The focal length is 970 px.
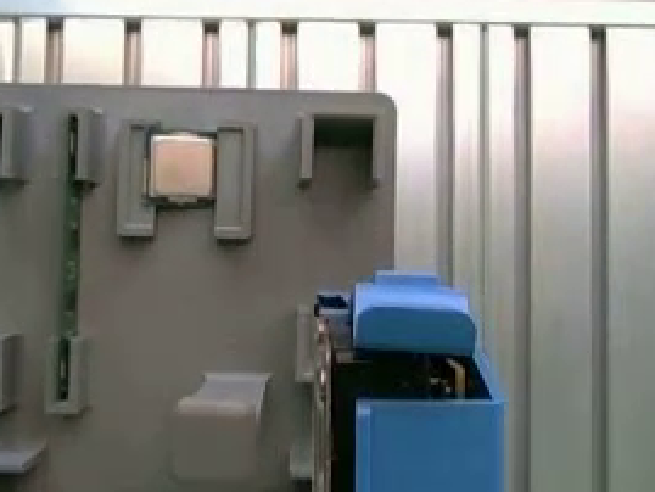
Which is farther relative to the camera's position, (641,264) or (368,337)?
(641,264)

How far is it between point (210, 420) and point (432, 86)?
0.742 feet

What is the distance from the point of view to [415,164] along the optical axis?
19.22 inches

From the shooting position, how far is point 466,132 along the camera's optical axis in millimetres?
489

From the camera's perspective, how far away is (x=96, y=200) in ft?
1.56

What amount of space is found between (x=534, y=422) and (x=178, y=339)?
183 mm

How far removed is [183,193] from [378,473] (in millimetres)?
352

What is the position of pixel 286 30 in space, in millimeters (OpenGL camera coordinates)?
(-21, 111, -490)

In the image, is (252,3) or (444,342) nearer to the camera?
(444,342)

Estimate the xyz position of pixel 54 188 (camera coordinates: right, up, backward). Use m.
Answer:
(-0.135, 0.029, -0.475)

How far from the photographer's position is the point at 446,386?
0.14m

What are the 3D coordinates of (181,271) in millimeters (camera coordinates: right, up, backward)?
(-72, -12, -477)

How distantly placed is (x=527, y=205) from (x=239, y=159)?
147 millimetres

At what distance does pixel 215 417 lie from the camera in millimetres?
340

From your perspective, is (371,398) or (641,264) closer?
(371,398)

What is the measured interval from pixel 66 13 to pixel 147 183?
99 millimetres

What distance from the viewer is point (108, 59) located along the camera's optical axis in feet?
1.58

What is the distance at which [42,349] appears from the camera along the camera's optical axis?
0.47 meters

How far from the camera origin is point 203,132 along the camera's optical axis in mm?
474

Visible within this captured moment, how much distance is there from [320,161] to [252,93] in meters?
0.05

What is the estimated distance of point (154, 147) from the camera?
1.527 ft
